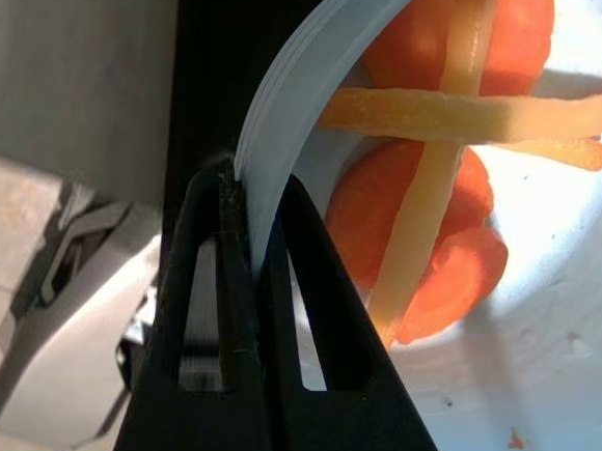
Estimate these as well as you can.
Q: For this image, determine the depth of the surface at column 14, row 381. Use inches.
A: about 39.0 inches
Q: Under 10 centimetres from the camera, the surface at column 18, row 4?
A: no
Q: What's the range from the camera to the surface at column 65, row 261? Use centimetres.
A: about 101.1 centimetres
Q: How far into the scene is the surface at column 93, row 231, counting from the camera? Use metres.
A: about 0.989 metres
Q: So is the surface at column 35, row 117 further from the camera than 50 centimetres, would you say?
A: no
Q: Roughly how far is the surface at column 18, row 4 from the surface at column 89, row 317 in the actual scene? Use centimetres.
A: about 77.5 centimetres
